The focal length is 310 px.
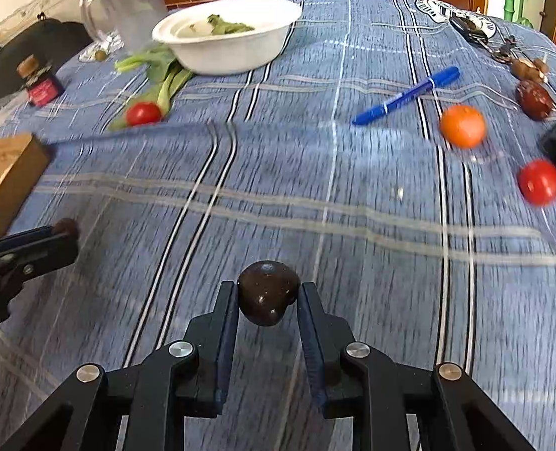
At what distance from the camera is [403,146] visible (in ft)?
0.577

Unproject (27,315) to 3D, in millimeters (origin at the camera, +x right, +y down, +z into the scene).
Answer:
(-180, 69, 161)

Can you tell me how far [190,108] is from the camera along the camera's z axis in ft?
0.833

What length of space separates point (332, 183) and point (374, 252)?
5.2 centimetres

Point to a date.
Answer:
[533, 99]

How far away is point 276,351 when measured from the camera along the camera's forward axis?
0.440ft

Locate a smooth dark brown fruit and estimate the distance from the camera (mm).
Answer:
(268,299), 115 mm

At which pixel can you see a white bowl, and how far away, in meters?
(229, 53), 0.239 meters

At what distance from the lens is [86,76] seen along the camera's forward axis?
38.4cm

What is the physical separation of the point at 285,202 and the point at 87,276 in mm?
138

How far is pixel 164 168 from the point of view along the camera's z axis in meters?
0.214

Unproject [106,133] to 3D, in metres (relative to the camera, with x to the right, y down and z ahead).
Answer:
(-0.155, -0.083, 0.239)

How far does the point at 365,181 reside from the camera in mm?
178

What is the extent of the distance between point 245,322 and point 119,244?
102mm

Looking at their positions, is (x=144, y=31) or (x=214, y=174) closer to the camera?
(x=214, y=174)

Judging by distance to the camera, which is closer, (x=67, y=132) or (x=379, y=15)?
(x=67, y=132)

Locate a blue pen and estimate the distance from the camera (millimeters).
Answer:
(407, 96), 212 millimeters

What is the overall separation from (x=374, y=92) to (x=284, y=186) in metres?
0.120

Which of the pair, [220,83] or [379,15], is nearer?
[220,83]

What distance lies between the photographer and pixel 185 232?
7.07 inches

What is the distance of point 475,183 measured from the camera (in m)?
0.153
